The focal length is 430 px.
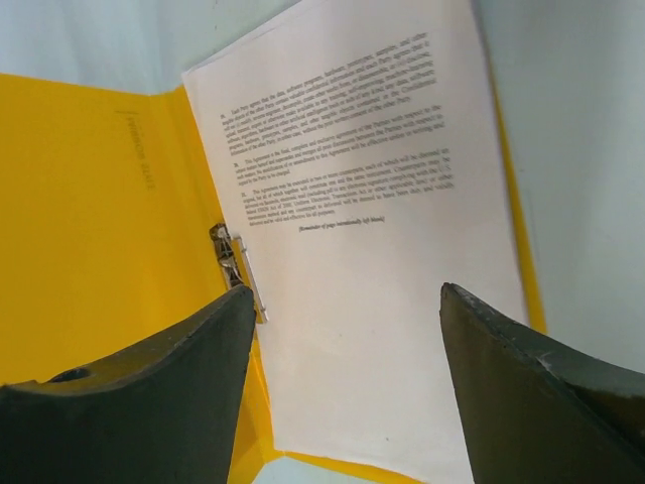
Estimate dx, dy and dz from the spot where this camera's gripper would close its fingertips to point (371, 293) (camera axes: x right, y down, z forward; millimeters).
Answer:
(23, 15, 122)

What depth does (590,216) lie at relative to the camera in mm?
182

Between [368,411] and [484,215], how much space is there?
0.17m

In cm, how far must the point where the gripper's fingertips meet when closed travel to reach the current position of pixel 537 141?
11.4

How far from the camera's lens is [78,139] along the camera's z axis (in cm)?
27.0

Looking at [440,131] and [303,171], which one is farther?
[303,171]

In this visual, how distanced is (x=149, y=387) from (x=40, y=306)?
0.20 meters

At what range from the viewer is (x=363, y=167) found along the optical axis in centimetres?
24.9

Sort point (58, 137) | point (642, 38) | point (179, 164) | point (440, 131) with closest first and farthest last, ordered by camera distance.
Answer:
point (642, 38)
point (440, 131)
point (58, 137)
point (179, 164)

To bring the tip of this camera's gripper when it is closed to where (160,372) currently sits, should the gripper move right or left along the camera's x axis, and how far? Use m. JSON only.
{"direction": "left", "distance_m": 0.037}

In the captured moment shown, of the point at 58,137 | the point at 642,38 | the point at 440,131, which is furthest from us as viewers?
the point at 58,137

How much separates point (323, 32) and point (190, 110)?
0.13 m

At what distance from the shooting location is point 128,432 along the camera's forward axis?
0.215 ft

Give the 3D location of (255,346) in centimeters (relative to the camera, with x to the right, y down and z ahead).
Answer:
(-5.4, 8.5, 35.8)

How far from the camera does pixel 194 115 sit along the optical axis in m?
0.33

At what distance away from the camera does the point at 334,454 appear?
0.33 meters

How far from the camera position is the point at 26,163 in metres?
0.24

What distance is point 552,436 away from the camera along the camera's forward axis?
0.07 metres

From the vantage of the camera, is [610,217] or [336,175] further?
[336,175]

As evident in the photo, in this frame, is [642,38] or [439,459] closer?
[642,38]

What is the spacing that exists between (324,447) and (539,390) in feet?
1.00

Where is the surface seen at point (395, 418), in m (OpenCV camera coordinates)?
(0.049, 0.118, 0.285)

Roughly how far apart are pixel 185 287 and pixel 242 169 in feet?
0.31

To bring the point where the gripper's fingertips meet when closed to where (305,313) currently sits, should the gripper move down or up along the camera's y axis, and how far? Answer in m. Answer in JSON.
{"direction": "down", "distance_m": 0.034}

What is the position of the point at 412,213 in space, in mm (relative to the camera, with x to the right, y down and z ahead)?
(50, -16, 238)

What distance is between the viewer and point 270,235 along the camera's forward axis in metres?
0.32

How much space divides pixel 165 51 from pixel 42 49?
0.698ft
